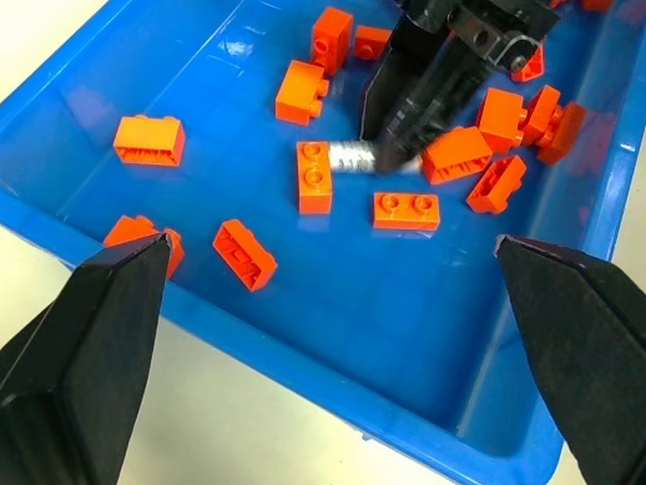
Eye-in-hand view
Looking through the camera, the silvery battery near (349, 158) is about 23.2 cm away.
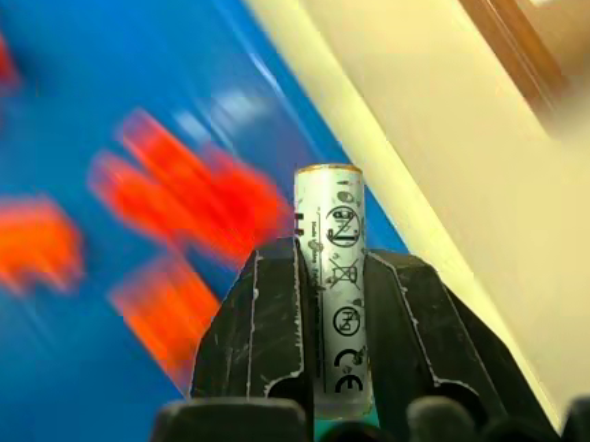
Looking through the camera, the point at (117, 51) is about 21.6 cm away.
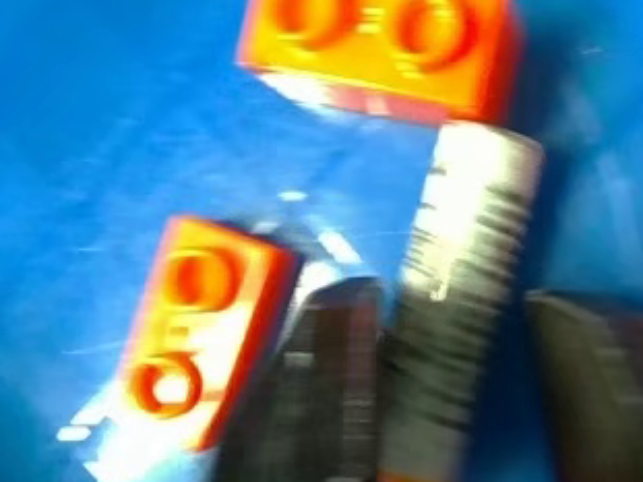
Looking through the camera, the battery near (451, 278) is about 10.7 cm away.
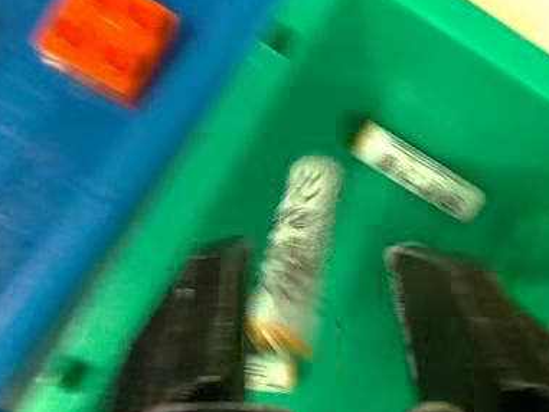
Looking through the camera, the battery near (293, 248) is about 16.3 cm away.
